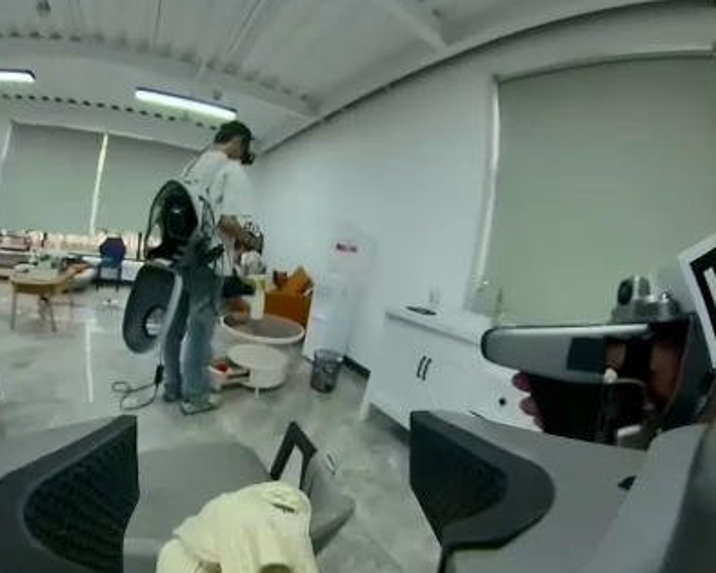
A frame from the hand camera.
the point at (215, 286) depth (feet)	4
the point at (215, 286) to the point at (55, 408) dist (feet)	4
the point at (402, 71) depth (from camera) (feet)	7
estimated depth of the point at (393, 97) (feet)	8
